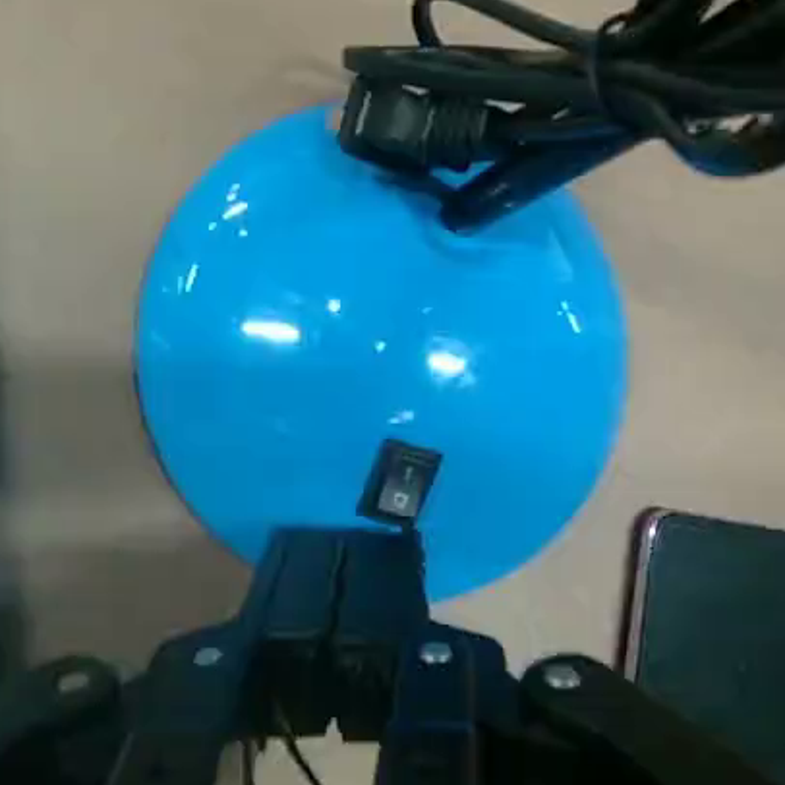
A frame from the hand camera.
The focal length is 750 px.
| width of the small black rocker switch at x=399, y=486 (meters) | 0.014 |
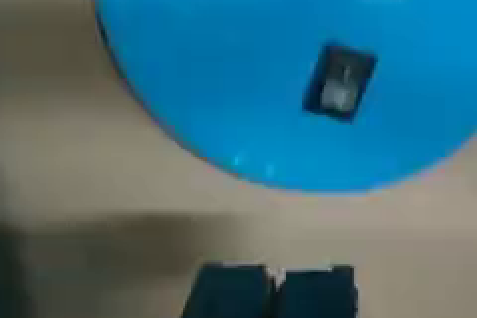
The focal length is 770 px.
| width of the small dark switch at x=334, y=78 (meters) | 0.015 |
